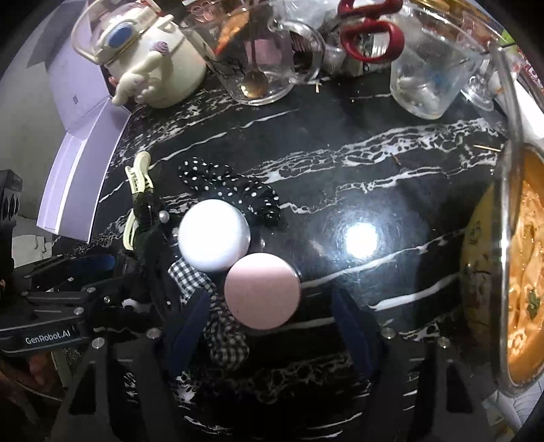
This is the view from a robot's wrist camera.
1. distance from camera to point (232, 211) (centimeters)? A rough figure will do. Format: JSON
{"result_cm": 13}
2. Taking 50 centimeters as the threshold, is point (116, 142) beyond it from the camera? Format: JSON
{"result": false}
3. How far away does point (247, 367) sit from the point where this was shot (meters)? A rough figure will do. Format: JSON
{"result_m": 0.14}
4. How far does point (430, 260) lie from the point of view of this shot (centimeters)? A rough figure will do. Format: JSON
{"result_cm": 12}
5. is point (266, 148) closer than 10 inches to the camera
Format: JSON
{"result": true}
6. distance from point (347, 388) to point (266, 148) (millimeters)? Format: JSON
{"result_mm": 212}
